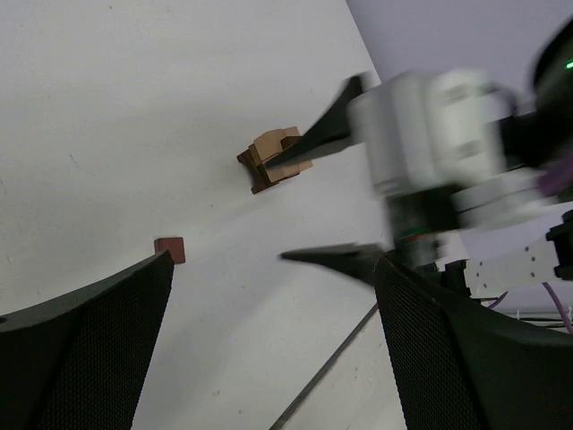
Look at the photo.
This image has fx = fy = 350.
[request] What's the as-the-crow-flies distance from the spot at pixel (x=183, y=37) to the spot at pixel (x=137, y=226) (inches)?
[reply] 11.0 inches.
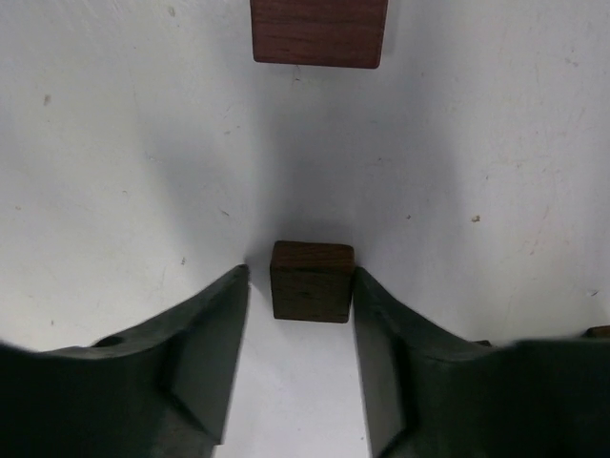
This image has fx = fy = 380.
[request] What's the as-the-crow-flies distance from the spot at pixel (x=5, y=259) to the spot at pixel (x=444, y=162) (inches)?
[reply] 7.1 inches.
